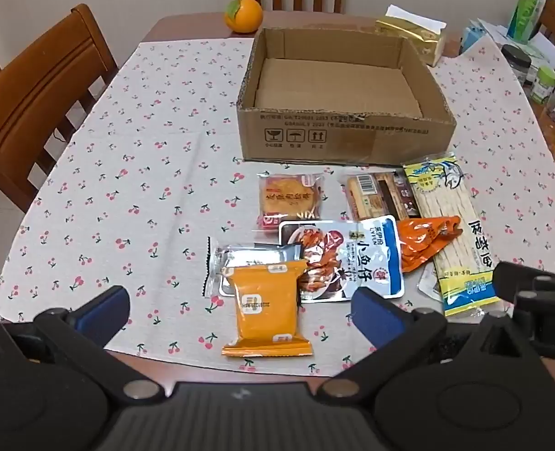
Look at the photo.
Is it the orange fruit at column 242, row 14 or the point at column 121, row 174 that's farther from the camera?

It's the orange fruit at column 242, row 14.

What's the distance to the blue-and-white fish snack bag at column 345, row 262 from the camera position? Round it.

Maybe 30 centimetres.

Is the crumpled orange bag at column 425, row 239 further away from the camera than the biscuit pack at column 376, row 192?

no

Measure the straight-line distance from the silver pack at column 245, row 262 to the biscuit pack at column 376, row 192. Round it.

They're about 16 centimetres apart.

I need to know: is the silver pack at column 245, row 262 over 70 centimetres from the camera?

no

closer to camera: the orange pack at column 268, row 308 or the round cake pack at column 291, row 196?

The orange pack, by the look of it.

